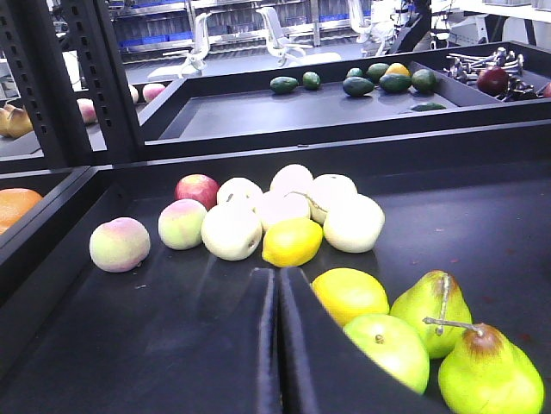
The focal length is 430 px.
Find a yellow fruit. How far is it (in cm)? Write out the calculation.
Pixel: (294, 239)
Edges: (262, 245), (321, 239)
Size in pixels = sqrt((321 - 262)^2 + (245 - 239)^2) = 59 px
Real size: about 8.2 cm
Depth = focal length * real size / size in pixels = 430 * 8.2 / 59 = 59.8 cm
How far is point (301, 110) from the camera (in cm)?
126.7
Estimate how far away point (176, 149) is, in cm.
91.3
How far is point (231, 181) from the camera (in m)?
0.70
